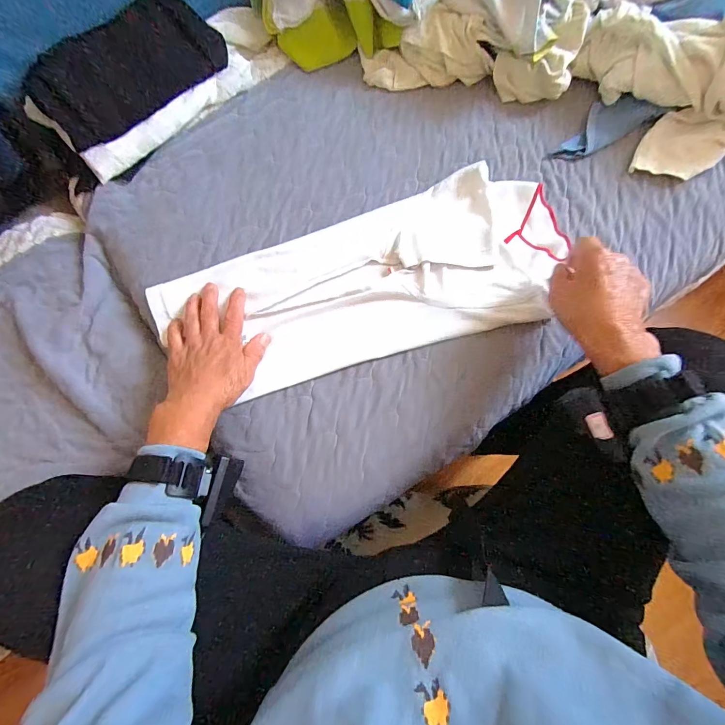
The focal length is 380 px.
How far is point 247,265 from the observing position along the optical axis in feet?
1.560

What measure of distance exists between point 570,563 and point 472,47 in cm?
64.9

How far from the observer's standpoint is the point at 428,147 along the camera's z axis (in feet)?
1.689

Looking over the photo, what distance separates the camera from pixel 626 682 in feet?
0.708

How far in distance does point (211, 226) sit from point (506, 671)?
1.745 feet

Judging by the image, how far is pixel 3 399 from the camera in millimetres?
463

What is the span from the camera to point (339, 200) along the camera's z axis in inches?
19.53

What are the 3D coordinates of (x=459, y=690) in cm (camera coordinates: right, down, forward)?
(5.8, 19.7, 22.6)

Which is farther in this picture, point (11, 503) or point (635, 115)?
point (635, 115)

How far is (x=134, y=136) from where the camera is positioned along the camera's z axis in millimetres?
491

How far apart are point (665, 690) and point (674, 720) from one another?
0.72 inches

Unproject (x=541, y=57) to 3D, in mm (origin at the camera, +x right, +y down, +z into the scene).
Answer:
(226, -385, 476)

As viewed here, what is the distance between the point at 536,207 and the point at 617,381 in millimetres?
260

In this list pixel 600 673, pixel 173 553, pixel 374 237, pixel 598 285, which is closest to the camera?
pixel 600 673

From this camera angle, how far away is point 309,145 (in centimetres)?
51.5

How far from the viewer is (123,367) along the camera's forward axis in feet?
1.546

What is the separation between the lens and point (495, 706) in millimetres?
214

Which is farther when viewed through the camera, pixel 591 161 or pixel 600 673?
pixel 591 161

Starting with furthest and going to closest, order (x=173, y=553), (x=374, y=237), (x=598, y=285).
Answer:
(x=374, y=237) → (x=598, y=285) → (x=173, y=553)

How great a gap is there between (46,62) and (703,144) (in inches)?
31.76

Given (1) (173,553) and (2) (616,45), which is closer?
(1) (173,553)

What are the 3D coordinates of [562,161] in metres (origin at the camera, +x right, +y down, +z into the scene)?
(0.269, -0.269, 0.505)

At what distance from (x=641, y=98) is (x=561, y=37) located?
0.133 meters
